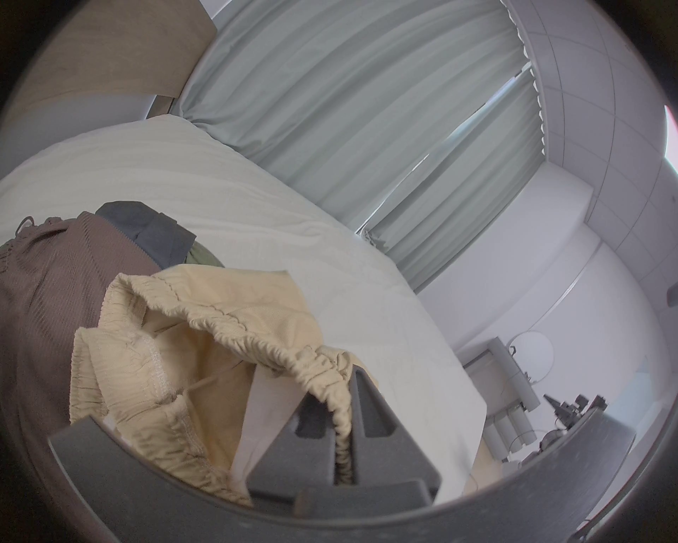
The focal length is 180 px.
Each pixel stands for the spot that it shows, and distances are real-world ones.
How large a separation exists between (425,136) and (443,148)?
0.658 feet

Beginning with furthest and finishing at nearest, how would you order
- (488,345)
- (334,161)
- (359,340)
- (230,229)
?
(488,345)
(334,161)
(359,340)
(230,229)

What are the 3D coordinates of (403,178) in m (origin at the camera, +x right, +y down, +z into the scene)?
(0.470, -0.682, 1.202)

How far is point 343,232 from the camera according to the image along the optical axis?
44.07 inches

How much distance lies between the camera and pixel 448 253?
6.358 ft

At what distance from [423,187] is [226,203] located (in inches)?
54.25

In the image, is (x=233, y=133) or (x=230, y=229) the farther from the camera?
(x=233, y=133)

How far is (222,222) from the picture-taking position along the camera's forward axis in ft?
1.143

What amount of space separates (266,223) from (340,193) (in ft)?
2.696

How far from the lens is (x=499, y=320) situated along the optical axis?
66.66 inches

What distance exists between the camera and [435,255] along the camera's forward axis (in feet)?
6.206

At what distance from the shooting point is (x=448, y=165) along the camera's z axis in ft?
3.831

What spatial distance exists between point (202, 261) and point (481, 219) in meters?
2.408

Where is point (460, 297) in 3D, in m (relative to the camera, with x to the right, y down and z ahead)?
(1.450, 0.302, 1.933)

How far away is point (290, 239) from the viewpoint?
532mm

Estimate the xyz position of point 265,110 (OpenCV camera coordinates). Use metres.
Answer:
(-0.374, -0.817, 0.700)

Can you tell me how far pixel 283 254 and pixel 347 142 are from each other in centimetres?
89.6

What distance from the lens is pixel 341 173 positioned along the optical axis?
1.080m

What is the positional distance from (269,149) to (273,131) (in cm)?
10.9

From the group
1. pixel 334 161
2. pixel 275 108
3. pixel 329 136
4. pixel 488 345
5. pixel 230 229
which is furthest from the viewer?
pixel 488 345

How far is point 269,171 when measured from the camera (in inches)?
37.04

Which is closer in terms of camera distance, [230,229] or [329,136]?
[230,229]
